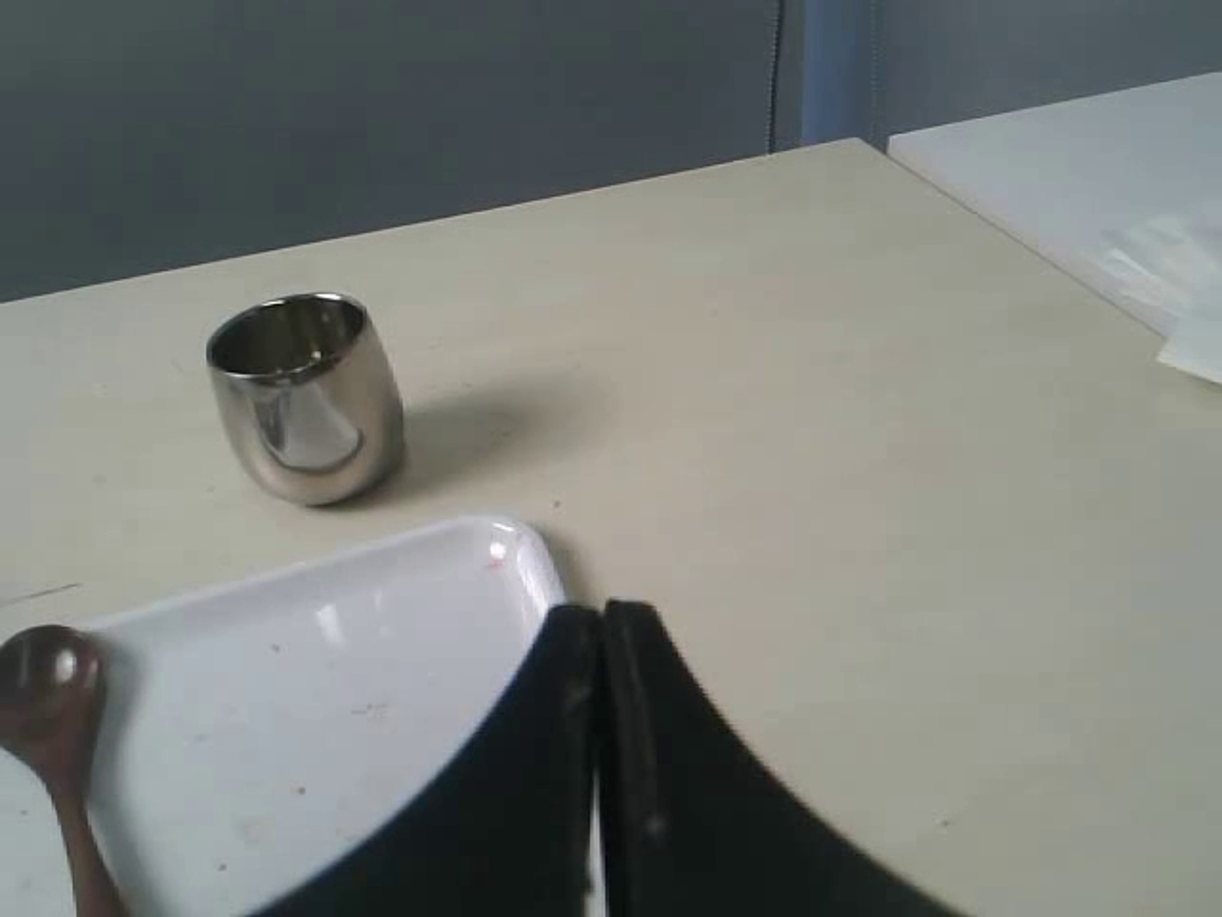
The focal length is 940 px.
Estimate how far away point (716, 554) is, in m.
0.365
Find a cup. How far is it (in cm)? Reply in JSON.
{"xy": [308, 400], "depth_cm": 37.2}
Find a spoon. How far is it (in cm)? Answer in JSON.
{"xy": [56, 734], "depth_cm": 31.8}
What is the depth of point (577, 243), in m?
0.597
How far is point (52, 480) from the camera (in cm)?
44.8
